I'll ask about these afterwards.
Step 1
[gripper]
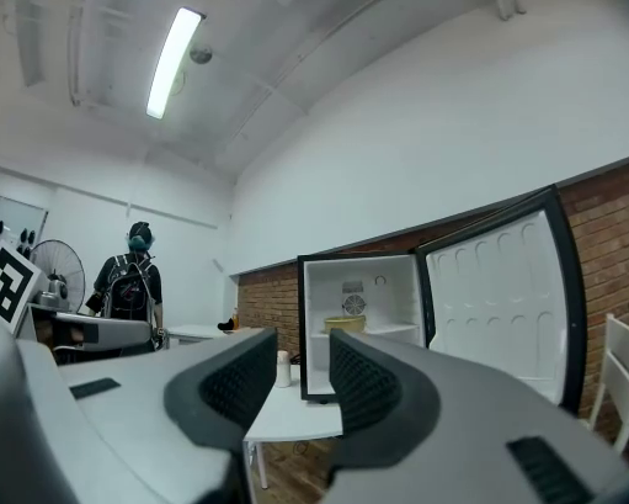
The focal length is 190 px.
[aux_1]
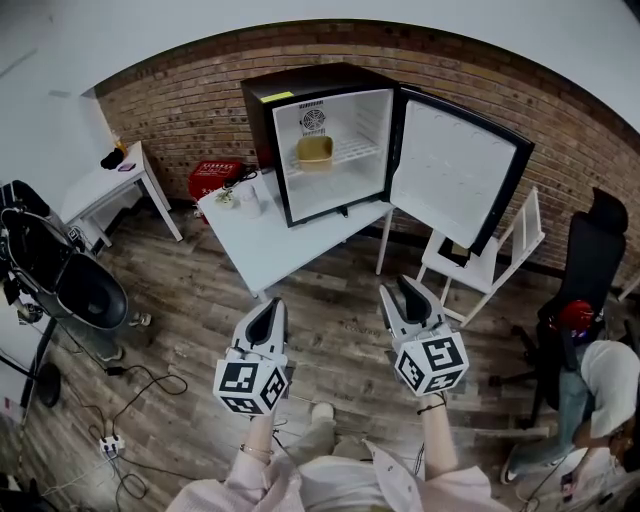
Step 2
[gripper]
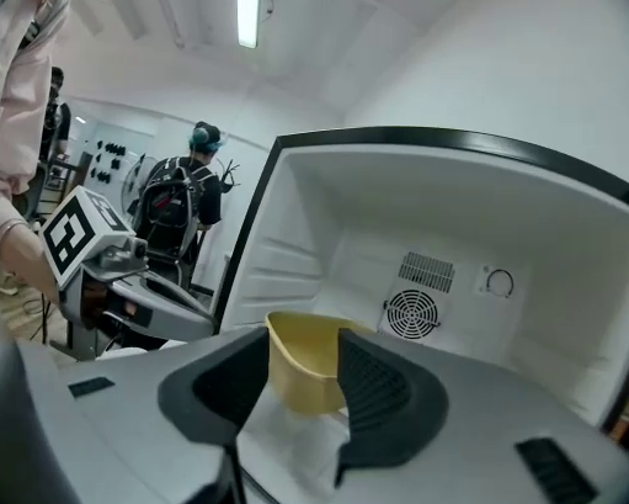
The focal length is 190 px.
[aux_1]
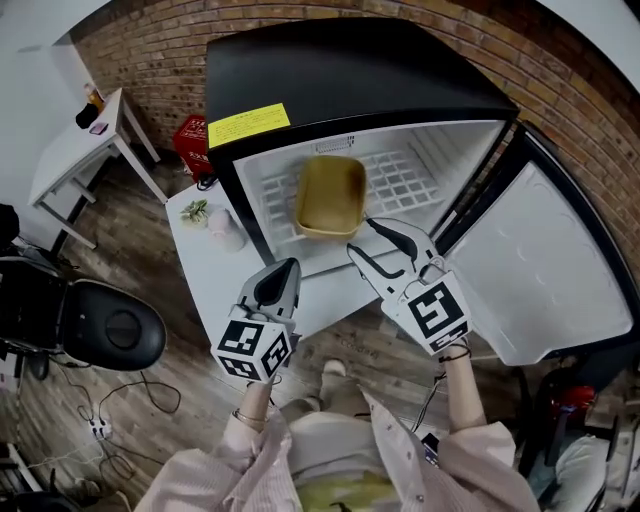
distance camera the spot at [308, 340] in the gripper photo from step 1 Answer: I'd estimate 0.54 m.
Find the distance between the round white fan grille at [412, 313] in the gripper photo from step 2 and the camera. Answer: It's 0.28 m away.
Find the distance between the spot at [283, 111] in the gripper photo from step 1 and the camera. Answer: About 1.80 m.
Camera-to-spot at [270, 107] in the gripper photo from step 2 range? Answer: It's roughly 2.13 m from the lens.
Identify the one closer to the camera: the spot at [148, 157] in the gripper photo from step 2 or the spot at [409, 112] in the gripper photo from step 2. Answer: That's the spot at [409, 112] in the gripper photo from step 2.
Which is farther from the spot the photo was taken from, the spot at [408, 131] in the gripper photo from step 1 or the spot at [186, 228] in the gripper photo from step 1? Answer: I think the spot at [186, 228] in the gripper photo from step 1.
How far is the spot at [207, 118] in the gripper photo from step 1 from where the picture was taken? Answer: Depth: 1.79 m.
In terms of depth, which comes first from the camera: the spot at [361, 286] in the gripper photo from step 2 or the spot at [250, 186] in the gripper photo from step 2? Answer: The spot at [361, 286] in the gripper photo from step 2 is closest.
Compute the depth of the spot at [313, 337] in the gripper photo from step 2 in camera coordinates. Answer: Maybe 0.23 m.
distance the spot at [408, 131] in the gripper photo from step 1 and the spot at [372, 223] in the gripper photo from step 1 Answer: Best guess: 0.67 m.
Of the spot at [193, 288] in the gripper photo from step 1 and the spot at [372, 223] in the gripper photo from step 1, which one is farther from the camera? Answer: That would be the spot at [193, 288] in the gripper photo from step 1.
